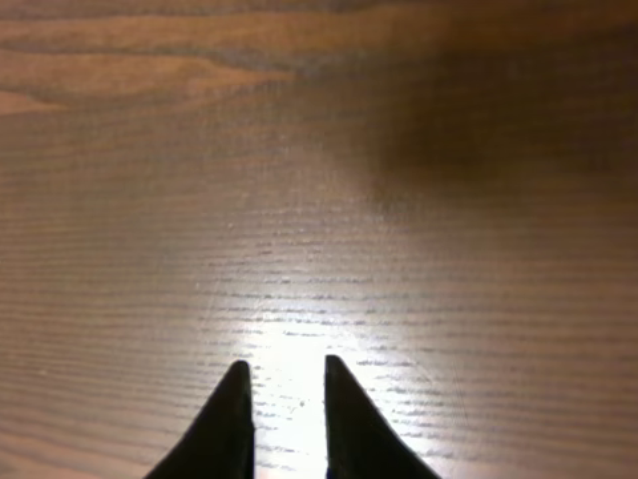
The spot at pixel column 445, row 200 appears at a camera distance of 0.16 m.
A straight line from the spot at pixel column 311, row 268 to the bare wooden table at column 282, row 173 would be 0.04 m long.
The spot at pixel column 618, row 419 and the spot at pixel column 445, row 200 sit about 0.10 m from each other.
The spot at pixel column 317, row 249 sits 0.17 m from the camera.
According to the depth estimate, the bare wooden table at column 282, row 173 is 0.16 m from the camera.
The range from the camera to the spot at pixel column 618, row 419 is 0.16 m.
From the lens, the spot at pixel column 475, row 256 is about 0.16 m away.
